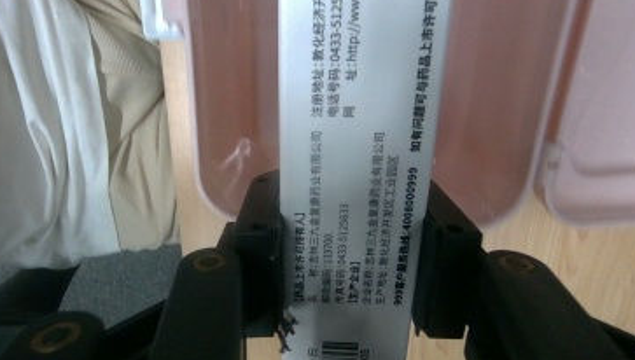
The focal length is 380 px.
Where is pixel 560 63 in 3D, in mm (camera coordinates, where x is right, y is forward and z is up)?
(175, 281, 84)

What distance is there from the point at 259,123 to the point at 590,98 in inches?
9.76

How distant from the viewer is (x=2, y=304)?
0.413 metres

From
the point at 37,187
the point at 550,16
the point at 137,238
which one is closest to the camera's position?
the point at 550,16

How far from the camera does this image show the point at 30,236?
0.333 metres

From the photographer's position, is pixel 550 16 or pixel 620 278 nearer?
pixel 550 16

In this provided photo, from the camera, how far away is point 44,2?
268 millimetres

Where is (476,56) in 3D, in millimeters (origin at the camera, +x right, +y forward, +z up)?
(114, 279, 89)

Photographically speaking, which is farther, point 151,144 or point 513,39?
point 151,144

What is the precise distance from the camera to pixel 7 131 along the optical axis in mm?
280

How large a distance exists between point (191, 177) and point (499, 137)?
250 millimetres

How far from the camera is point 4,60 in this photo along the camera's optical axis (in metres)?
0.264

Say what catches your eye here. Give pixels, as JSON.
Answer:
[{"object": "pink tray", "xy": [228, 107]}, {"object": "carton", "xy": [355, 107]}]

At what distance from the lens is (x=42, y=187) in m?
0.317

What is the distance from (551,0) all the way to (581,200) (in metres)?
0.161

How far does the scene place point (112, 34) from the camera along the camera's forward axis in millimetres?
305

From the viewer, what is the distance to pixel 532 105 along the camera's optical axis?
0.960 feet

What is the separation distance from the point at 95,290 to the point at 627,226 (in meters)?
1.220
